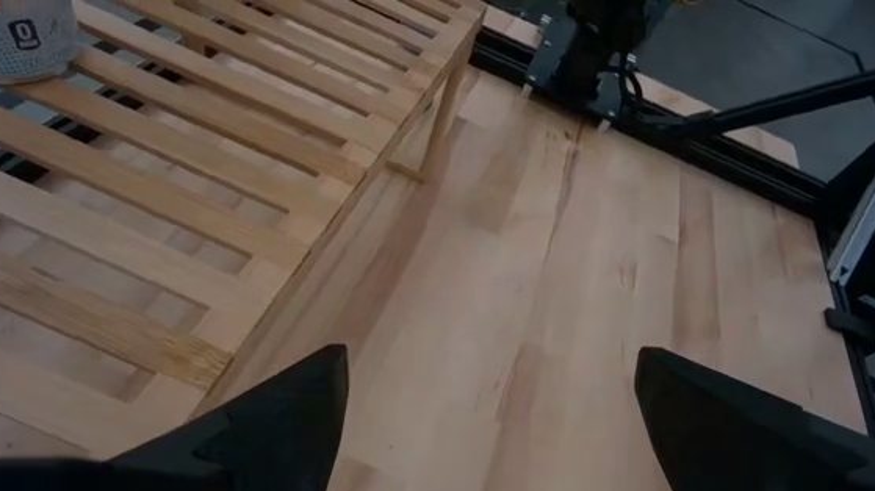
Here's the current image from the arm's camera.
- From the fingertips, how far forward (along the gripper axis) is the white canned beverage at <16, 46>? (in centimetres)
- Roughly 11.1 cm ahead of the tips.
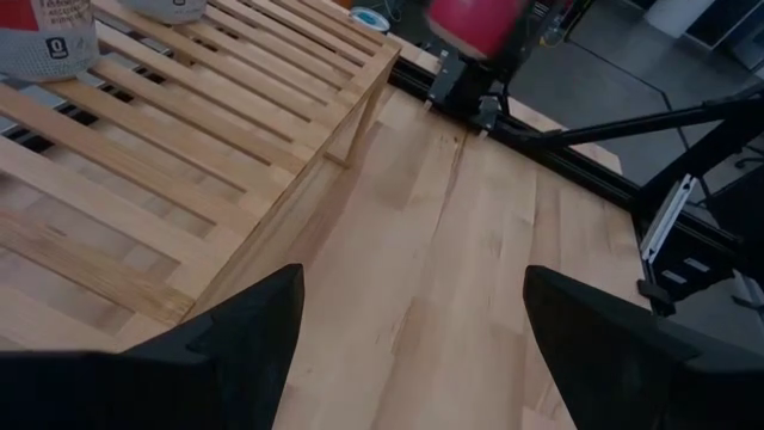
- From the fingertips, how far forward (along the gripper axis) is the white canned beverage at <49, 41>? (in centimetres)
- Roughly 10.9 cm ahead of the tips.
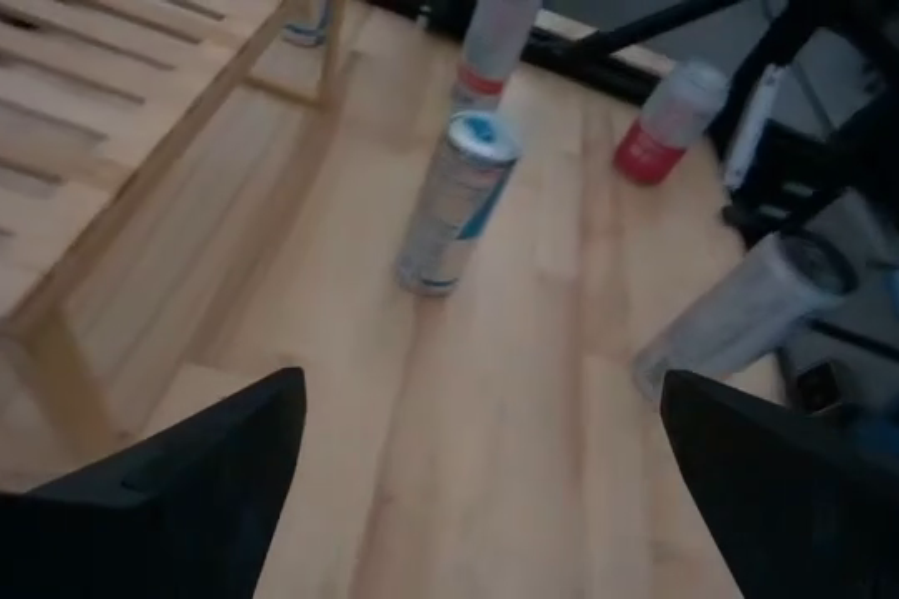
- From the fingertips, how far forward (along the gripper axis) is the white canned beverage at <478, 148>? (in centimetres)
- Roughly 23.5 cm ahead of the tips.
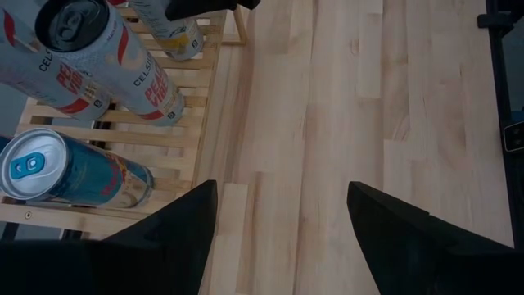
- From the fingertips, how far forward (along the gripper axis) is the can at <59, 169>? (in centimetres)
- Roughly 6.6 cm ahead of the tips.
